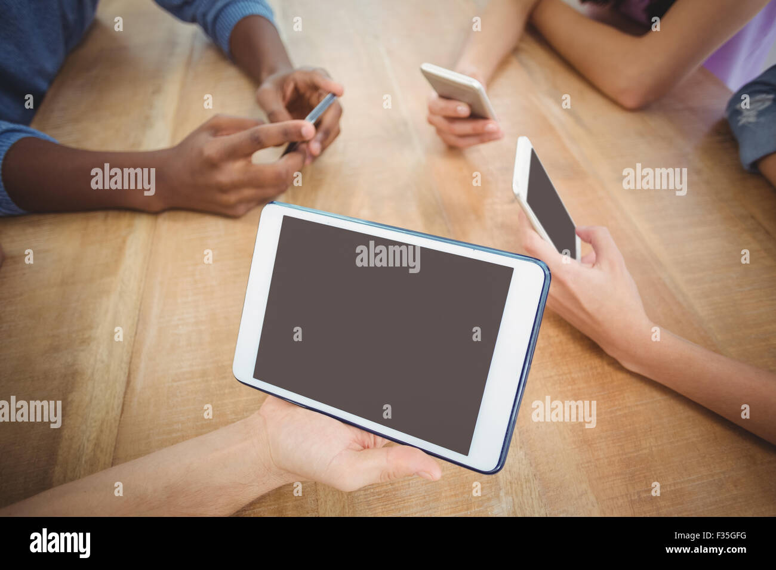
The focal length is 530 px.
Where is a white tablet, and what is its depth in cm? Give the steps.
Position in the image: (391, 330)
Edge pixels: (249, 279), (526, 379)
Size in pixels = √((526 - 249)² + (379 - 279)²) = 294 px
True size ≈ 20.3 cm
Distance from the camera = focal length · true size / size in pixels = 530 · 20.3 / 294 = 36.6 cm
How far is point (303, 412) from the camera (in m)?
0.394
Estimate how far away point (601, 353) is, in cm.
45.8
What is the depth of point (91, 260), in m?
0.526
